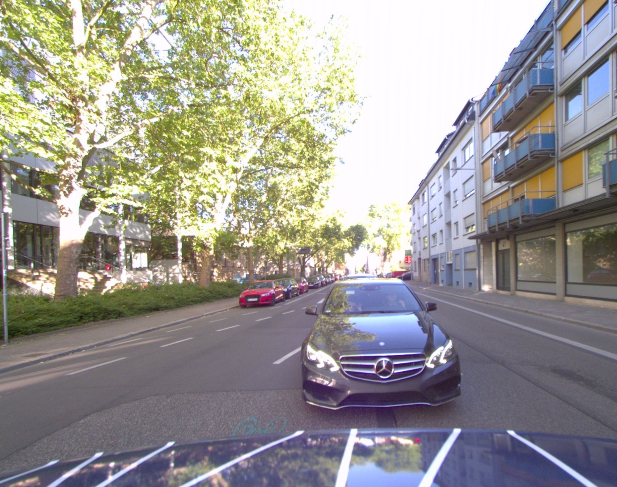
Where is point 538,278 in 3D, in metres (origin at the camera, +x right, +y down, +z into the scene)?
(12.62, 1.87, 14.89)

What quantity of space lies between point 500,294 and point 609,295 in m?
7.97

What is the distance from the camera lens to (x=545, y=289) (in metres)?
12.5

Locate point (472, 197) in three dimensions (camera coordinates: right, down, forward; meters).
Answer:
(12.23, -3.39, 21.38)

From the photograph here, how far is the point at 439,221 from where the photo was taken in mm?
30682

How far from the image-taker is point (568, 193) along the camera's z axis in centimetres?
1132

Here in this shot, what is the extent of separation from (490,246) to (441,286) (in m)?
9.78

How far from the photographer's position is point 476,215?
20704 mm

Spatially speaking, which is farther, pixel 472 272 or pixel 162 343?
pixel 472 272

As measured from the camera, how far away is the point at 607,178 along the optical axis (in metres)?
7.74

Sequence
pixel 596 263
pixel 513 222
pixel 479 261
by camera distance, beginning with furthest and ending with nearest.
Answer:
pixel 479 261 > pixel 596 263 > pixel 513 222

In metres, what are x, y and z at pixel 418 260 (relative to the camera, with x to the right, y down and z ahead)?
(16.13, 2.39, 42.16)

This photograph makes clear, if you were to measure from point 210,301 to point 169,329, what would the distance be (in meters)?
7.39

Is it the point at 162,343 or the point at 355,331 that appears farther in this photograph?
the point at 162,343

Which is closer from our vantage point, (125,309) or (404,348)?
(404,348)

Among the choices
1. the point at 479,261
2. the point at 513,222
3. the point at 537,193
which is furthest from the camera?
the point at 479,261

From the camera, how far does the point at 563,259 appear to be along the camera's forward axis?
1131 centimetres

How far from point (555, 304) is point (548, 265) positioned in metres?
4.69

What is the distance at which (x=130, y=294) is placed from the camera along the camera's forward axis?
14.7 metres

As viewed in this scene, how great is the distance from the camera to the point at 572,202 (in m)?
11.1

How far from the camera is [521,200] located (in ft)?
48.7

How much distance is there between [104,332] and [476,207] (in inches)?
855

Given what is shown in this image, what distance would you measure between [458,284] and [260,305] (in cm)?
1791
